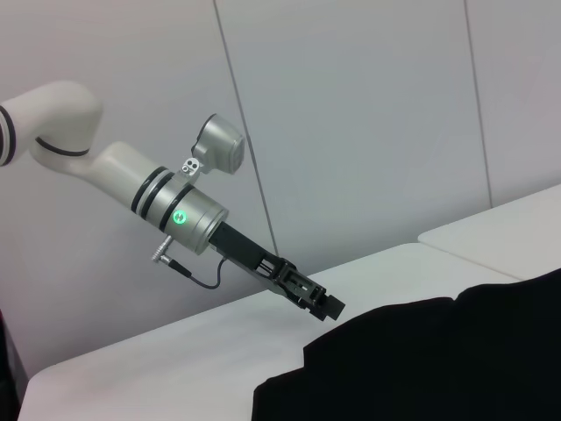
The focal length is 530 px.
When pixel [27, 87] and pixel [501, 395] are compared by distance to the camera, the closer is pixel [501, 395].
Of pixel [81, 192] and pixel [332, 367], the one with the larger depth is pixel [81, 192].
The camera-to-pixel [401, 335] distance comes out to 55.6 cm.
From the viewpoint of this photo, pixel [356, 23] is 80.6 cm away.
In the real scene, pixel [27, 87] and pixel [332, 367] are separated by 54.2 cm, point to point.
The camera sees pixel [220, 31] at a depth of 76.3 cm.
